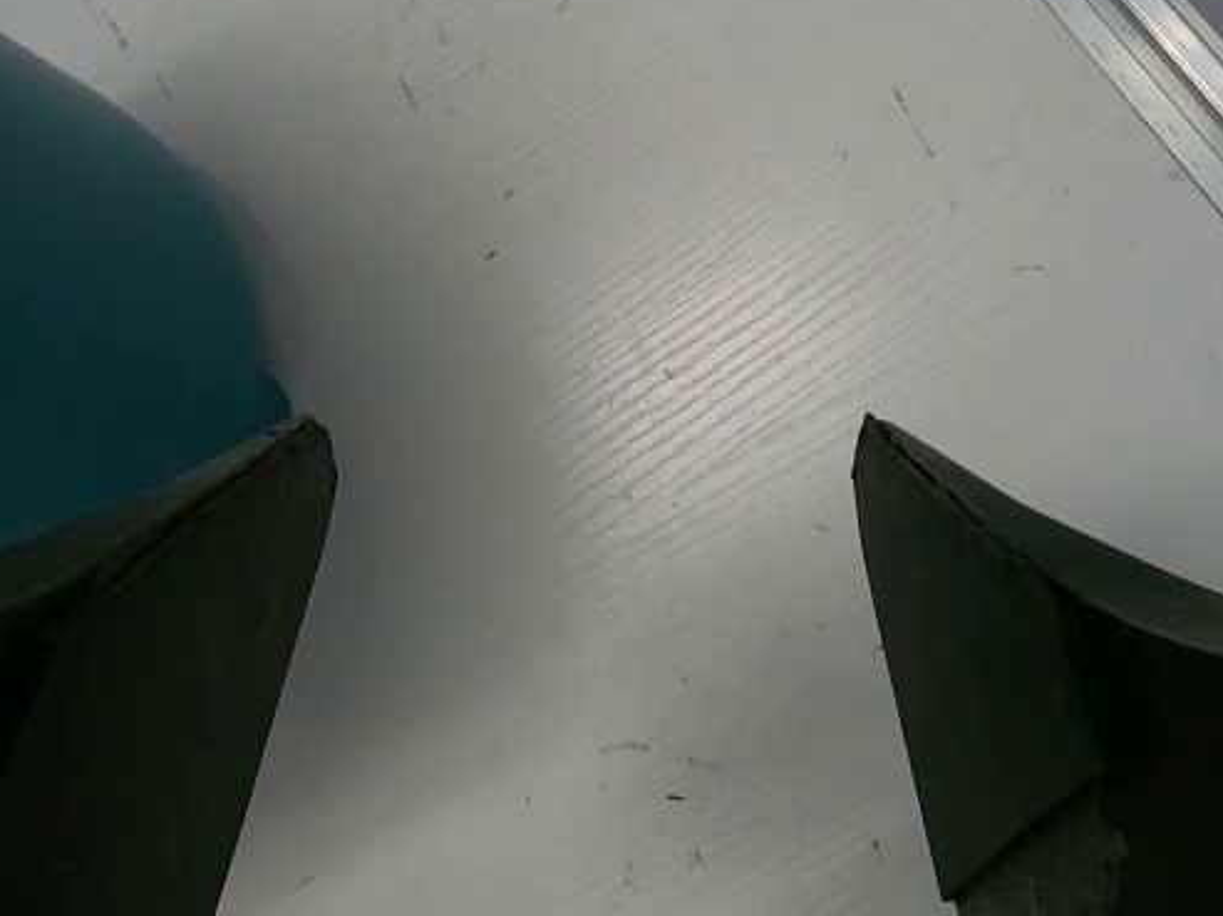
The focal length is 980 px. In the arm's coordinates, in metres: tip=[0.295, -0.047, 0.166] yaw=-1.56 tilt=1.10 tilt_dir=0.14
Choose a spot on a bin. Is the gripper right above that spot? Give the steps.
Bin: at (13, 296)
Spot straight below the gripper: (738, 487)
Error right in the image ≈ -0.136 m
Error up in the image ≈ 0.034 m
Image right, in the arm's axes = (cos(yaw), sin(yaw)) = (cos(-1.56), sin(-1.56)) = (0.011, -1.000)
Image up, in the arm's axes = (-sin(yaw), cos(yaw)) = (1.000, 0.011)
Move = error right × image right + error up × image up = -0.136 × (0.011, -1.000) + 0.034 × (1.000, 0.011) = (0.033, 0.136) m
New position = tip + move = (0.295, -0.047) + (0.033, 0.136) = (0.328, 0.089) m
Distance to move = √(0.033² + 0.136²) = 0.140 m
Lined up (within 0.02 m)? 0.140 ≥ 0.02, so no
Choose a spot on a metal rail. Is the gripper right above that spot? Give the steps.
Metal rail: at (1129, 73)
Spot straight below the gripper: (738, 487)
Error right in the image ≈ 0.121 m
Error up in the image ≈ 0.125 m
Image right, in the arm's axes = (cos(yaw), sin(yaw)) = (cos(-1.56), sin(-1.56)) = (0.011, -1.000)
Image up, in the arm's axes = (-sin(yaw), cos(yaw)) = (1.000, 0.011)
Move = error right × image right + error up × image up = 0.121 × (0.011, -1.000) + 0.125 × (1.000, 0.011) = (0.126, -0.120) m
New position = tip + move = (0.295, -0.047) + (0.126, -0.120) = (0.421, -0.167) m
Distance to move = √(0.126² + (-0.120)²) = 0.174 m
Lined up (within 0.02 m)? 0.174 ≥ 0.02, so no
